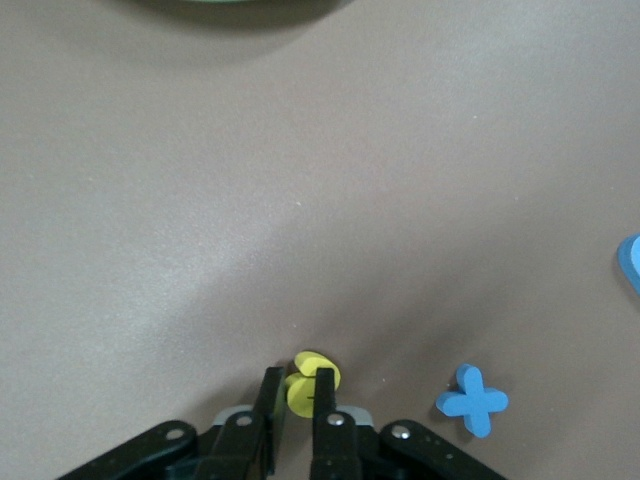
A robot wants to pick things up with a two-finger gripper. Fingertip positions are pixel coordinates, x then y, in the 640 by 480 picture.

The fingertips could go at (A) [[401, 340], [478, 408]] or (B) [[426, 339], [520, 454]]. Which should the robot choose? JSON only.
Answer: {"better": "B", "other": "finger_hits_object"}

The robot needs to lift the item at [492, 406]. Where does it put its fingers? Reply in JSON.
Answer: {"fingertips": [[431, 366], [506, 436]]}

